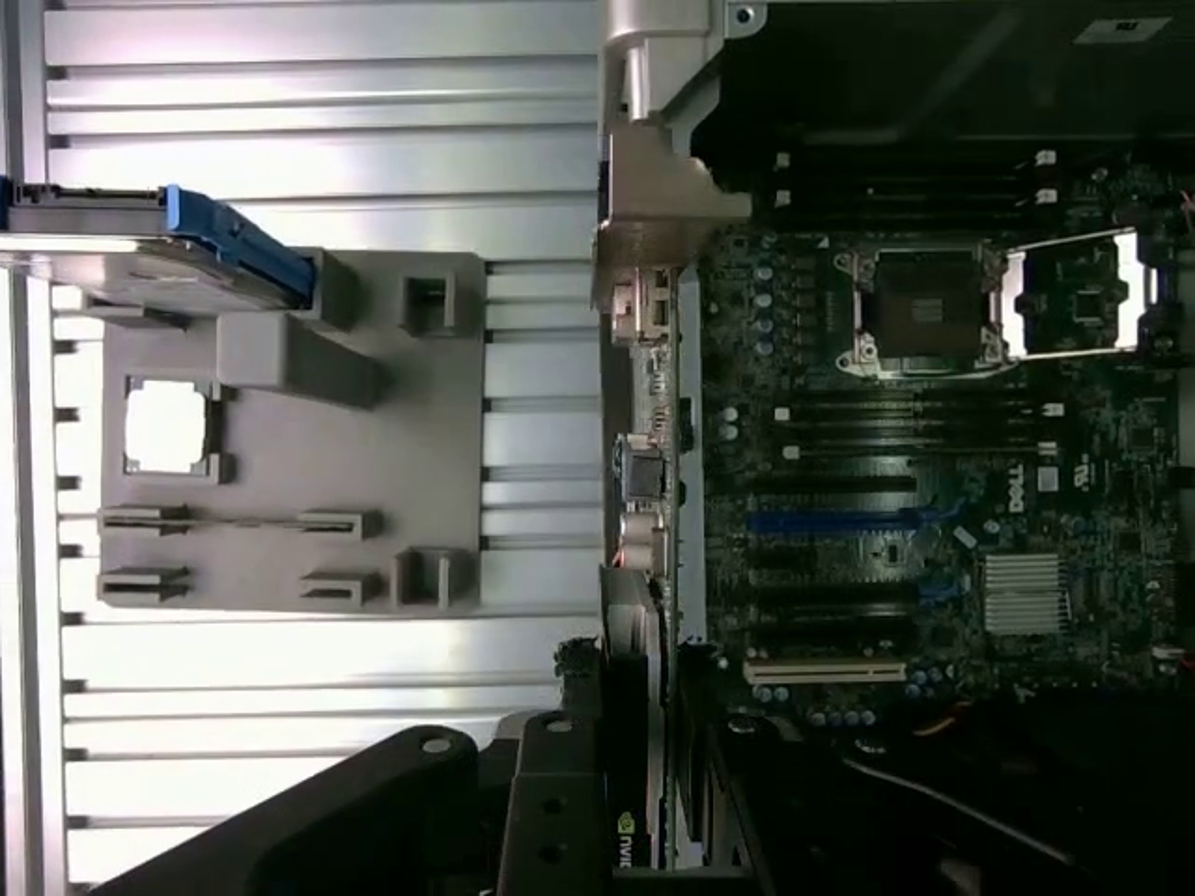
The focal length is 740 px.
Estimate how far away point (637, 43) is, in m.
0.264
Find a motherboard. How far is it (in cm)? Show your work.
Pixel: (940, 406)
Endpoints: (942, 227), (955, 701)
Apparent size = √((955 − 942)² + (701 − 227)²) = 474 px
Actual size ≈ 26.5 cm
Depth = focal length × actual size ÷ apparent size = 740 × 26.5 ÷ 474 = 41.4 cm
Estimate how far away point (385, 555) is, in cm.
42.0
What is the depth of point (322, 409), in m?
0.422
